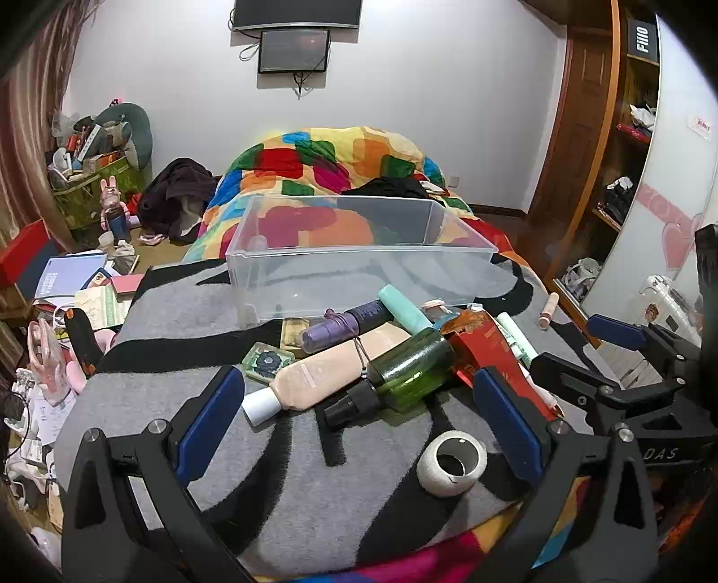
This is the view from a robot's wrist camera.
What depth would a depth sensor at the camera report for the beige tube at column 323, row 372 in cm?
approx. 18.9 cm
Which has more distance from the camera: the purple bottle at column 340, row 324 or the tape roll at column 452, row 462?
the purple bottle
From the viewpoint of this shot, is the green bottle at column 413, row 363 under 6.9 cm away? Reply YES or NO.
NO
